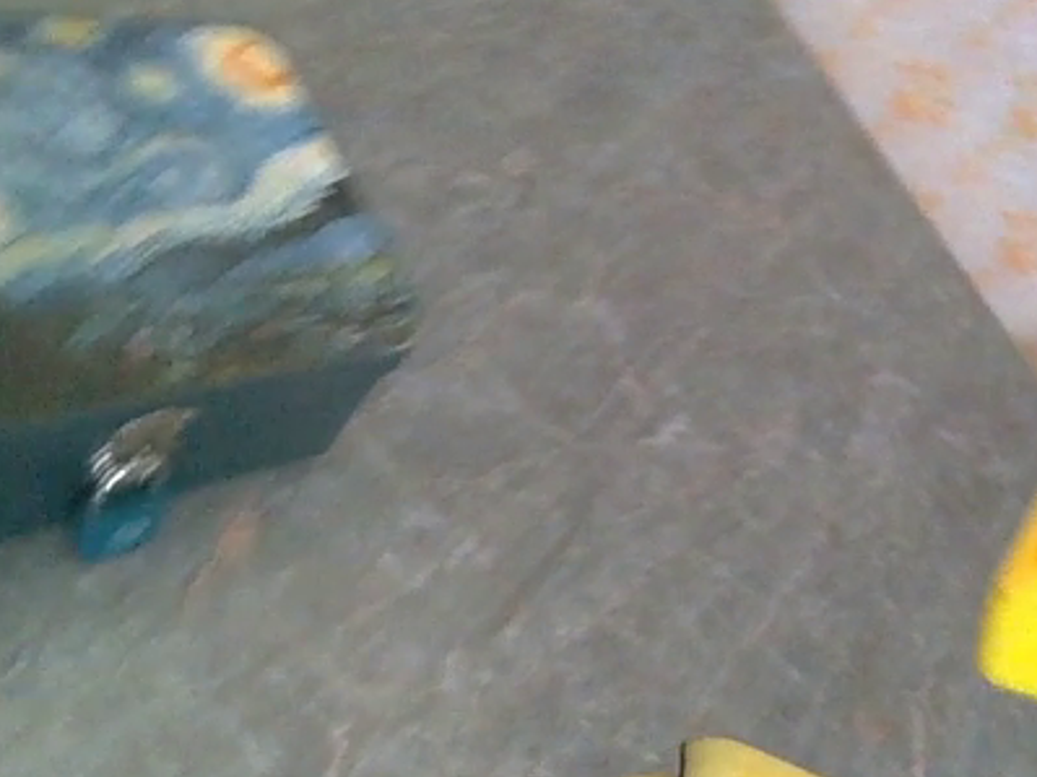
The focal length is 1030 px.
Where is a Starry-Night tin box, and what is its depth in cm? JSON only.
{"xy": [128, 294], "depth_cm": 26.8}
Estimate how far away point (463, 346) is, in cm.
42.7
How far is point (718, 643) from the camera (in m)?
0.429
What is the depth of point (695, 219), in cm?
57.1
